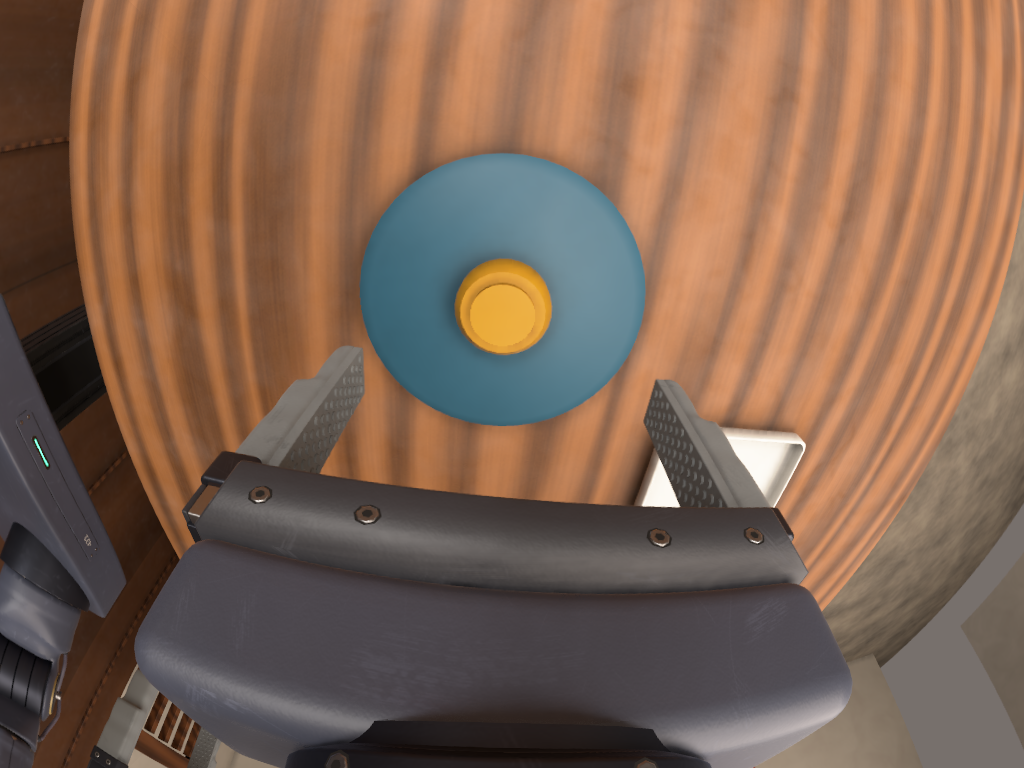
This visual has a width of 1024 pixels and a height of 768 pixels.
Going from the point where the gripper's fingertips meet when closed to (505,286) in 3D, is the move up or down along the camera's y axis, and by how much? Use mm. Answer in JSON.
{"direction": "up", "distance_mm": 53}

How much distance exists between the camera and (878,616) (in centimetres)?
207.4

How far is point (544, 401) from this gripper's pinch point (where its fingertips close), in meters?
0.129

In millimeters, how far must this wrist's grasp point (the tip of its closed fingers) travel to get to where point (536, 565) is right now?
104

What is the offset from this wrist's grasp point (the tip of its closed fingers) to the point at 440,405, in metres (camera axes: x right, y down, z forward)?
(-0.047, 0.014, 0.128)

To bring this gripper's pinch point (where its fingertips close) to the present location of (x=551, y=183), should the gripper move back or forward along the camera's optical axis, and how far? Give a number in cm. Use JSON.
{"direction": "forward", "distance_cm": 6.1}

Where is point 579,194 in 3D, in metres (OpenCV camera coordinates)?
(0.038, -0.106, 0.227)

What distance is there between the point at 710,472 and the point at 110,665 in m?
2.085

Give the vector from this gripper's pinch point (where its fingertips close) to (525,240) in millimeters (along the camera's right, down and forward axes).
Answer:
(9, -82, 76)

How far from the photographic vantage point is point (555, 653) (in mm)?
49

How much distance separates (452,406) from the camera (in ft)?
0.958

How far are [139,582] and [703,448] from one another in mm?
2105

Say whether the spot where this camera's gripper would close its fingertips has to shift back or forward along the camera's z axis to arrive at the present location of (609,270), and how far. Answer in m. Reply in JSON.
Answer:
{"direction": "forward", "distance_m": 0.084}

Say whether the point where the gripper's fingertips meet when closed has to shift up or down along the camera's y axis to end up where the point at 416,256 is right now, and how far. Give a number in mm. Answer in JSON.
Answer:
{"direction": "up", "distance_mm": 75}

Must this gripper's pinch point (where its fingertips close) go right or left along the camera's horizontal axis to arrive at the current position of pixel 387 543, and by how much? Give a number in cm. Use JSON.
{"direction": "left", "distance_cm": 1.8}

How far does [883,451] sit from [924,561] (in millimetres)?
2951

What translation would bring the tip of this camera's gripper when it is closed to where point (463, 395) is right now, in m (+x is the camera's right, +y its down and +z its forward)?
(-0.031, 0.007, 0.124)

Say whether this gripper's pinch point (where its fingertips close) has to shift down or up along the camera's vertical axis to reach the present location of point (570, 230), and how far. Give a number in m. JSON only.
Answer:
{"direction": "up", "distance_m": 0.088}

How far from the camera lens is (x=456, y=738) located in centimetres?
3.5

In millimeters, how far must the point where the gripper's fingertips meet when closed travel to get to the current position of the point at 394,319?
129
